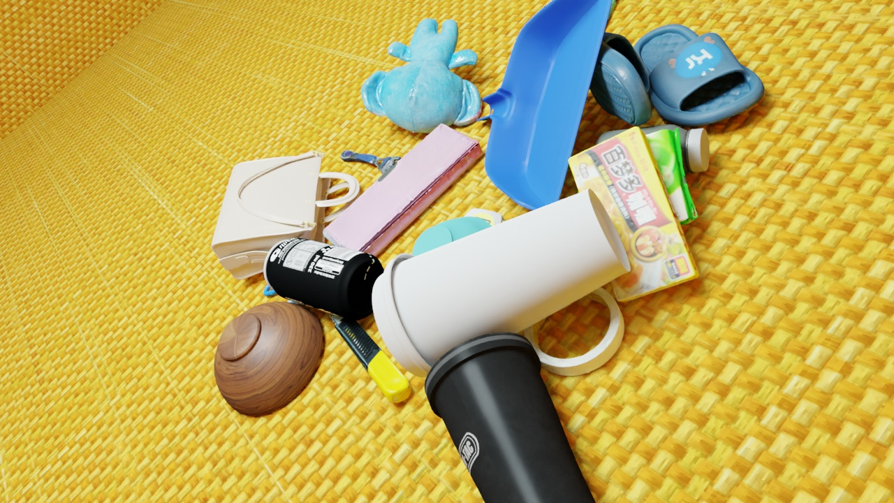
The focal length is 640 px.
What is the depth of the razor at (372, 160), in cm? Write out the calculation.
Edge pixels: (340, 156), (396, 163)
Physical span across the view ≈ 8.6 cm
Apparent span = √((396 − 340)² + (163 − 156)²) = 56 px
Distance from the camera = focal length × physical span / apparent span = 640 × 8.6 / 56 = 98.3 cm
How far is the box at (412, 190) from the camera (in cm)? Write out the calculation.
Edge pixels: (345, 247), (463, 134)
Physical span across the view ≈ 22.0 cm
Apparent span = √((463 − 345)² + (247 − 134)²) = 163 px
Distance from the camera = focal length × physical span / apparent span = 640 × 22.0 / 163 = 86.4 cm
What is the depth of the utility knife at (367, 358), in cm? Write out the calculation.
Edge pixels: (333, 314), (400, 402)
Physical span across the view ≈ 12.7 cm
Apparent span = √((400 − 333)² + (402 − 314)²) = 111 px
Distance from the camera = focal length × physical span / apparent span = 640 × 12.7 / 111 = 73.2 cm
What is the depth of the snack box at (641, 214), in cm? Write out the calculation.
Edge pixels: (606, 140), (658, 291)
Physical span across the view ≈ 15.2 cm
Apparent span = √((658 − 606)² + (291 − 140)²) = 160 px
Distance from the camera = focal length × physical span / apparent span = 640 × 15.2 / 160 = 60.8 cm
